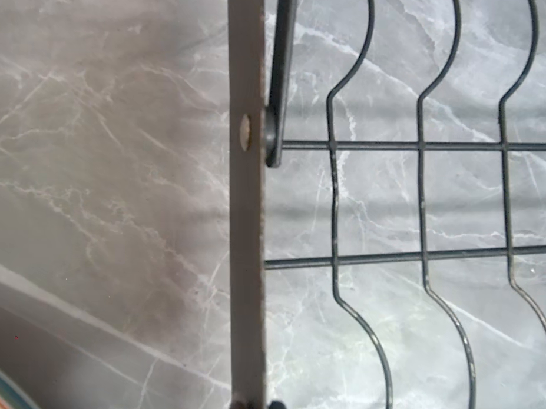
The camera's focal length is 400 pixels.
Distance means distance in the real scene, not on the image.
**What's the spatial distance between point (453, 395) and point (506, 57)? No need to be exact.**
14 cm

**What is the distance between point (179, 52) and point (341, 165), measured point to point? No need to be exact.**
8 cm

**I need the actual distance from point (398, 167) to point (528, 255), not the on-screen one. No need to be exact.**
7 cm

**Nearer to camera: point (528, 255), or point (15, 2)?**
Point (15, 2)

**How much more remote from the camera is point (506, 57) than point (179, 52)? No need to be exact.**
3 cm

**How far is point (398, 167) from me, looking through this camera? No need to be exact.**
17 cm

